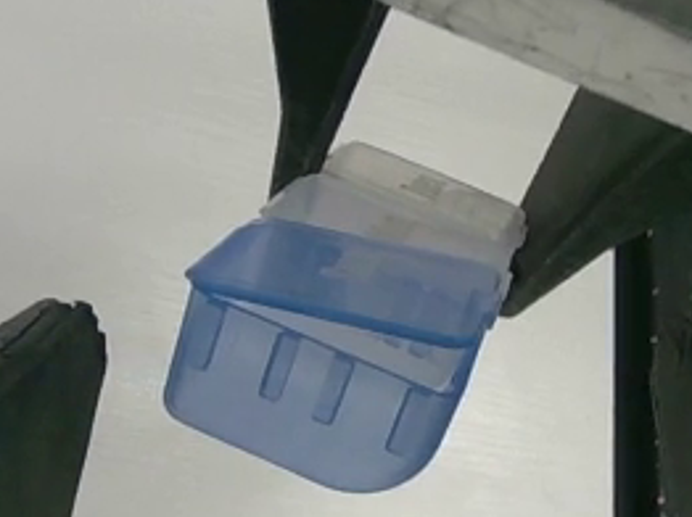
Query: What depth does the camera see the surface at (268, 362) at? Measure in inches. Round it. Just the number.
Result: 6
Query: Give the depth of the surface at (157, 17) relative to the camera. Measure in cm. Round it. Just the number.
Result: 44
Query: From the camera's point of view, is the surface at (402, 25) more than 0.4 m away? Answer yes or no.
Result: yes
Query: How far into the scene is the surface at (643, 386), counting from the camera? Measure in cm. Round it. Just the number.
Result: 43
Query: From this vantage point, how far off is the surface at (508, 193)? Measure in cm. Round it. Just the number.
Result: 45
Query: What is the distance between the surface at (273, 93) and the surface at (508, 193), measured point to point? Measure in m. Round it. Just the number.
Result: 0.11
